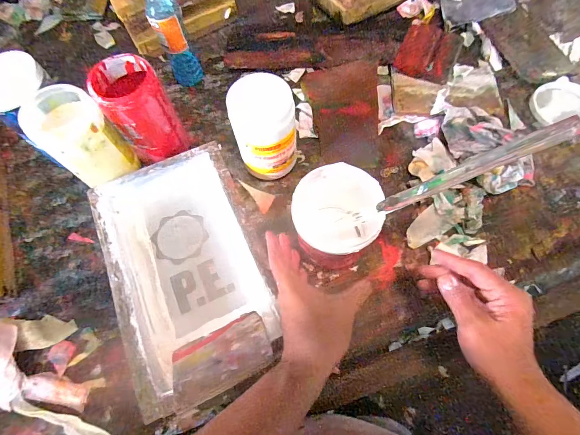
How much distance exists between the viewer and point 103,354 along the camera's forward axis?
467 mm

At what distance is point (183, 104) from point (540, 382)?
0.69 m

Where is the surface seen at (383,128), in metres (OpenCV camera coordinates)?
(0.170, -0.162, 0.595)

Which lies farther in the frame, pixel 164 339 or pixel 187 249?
pixel 187 249

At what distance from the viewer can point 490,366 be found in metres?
0.32

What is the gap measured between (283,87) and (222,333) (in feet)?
1.14

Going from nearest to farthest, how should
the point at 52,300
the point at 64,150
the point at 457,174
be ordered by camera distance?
1. the point at 457,174
2. the point at 64,150
3. the point at 52,300

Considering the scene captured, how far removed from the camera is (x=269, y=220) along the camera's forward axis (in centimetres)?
53.0

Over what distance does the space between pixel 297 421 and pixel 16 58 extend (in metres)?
0.58

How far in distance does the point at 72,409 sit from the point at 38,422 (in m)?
0.05

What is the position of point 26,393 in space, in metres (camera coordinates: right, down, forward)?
(-0.350, 0.234, 0.433)

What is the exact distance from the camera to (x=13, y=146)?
0.61 m

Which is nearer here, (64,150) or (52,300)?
(64,150)

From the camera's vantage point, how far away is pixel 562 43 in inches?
25.99

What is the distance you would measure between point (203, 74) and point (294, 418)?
2.090ft

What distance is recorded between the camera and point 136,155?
55.8 cm

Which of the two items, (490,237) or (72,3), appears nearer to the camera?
(490,237)

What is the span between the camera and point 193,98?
664 mm

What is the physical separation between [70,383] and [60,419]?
0.141 ft

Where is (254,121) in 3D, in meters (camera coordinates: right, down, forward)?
(-0.050, -0.135, 0.460)

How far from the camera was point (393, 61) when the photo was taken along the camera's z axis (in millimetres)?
643

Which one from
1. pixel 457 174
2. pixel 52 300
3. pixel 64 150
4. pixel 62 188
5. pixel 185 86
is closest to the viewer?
pixel 457 174

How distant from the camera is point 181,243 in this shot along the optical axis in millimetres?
529
